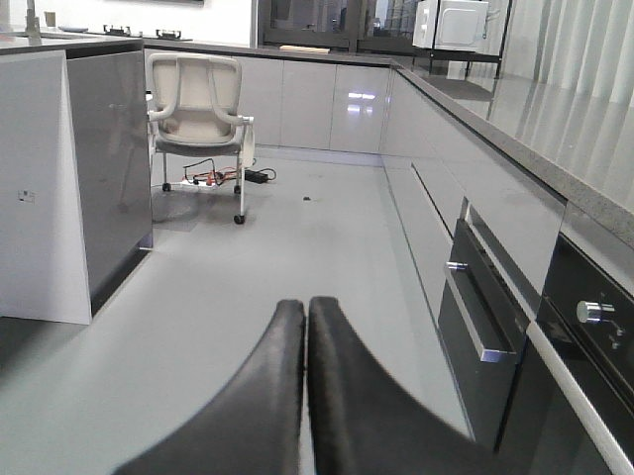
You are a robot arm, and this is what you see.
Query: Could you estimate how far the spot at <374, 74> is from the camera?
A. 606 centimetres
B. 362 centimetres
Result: B
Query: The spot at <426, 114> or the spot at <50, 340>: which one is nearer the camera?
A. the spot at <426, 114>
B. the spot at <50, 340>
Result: B
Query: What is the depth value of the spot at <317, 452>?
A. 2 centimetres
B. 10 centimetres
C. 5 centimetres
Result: B
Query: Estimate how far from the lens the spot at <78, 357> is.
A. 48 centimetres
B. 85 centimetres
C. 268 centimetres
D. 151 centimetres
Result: D
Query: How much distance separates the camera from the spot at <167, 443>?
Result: 6 centimetres
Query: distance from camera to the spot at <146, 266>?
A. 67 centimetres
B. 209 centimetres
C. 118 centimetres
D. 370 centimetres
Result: B
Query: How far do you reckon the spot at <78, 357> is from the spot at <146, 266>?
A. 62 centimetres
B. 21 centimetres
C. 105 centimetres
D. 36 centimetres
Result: A
